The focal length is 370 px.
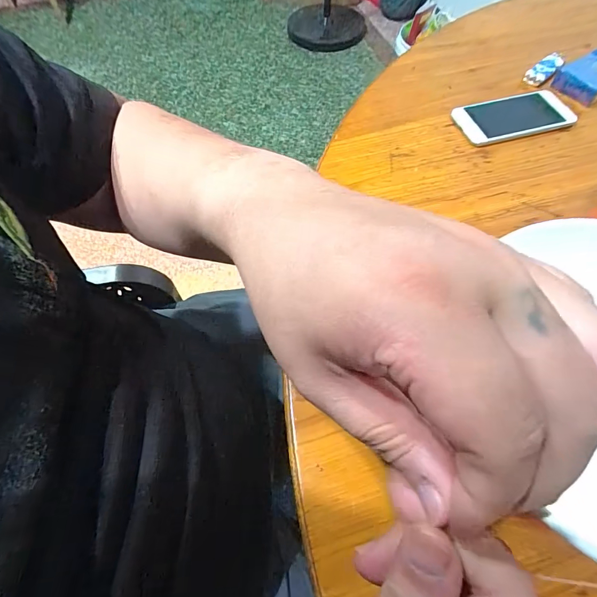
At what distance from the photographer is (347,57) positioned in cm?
186.1

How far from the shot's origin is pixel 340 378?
12.5 cm

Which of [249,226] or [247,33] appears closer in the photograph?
[249,226]

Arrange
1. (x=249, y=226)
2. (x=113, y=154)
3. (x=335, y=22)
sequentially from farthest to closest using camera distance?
1. (x=335, y=22)
2. (x=113, y=154)
3. (x=249, y=226)

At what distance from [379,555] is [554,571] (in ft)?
0.564

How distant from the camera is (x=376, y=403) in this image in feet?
0.410

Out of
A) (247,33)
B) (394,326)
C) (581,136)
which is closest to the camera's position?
(394,326)

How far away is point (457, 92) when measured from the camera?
477mm

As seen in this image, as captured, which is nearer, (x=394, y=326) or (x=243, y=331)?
(x=394, y=326)

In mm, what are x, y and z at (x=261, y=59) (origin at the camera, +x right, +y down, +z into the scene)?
(-190, -1226, 1874)

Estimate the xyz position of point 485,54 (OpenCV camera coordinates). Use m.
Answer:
(0.263, -0.342, 0.513)

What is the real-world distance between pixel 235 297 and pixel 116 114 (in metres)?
0.290

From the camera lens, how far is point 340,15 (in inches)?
72.75

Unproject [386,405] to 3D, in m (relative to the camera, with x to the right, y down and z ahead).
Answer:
(0.030, 0.036, 0.125)

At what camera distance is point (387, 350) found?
0.316 feet

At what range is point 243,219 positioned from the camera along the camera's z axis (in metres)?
0.153

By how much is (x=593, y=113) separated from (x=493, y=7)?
0.863 feet

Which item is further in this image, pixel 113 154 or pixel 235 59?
pixel 235 59

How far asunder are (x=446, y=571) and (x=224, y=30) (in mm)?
2531

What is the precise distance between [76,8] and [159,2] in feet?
1.510

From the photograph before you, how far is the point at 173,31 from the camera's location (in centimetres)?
203.2

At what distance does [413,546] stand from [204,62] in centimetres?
225.0

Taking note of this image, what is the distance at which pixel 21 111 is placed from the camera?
215mm
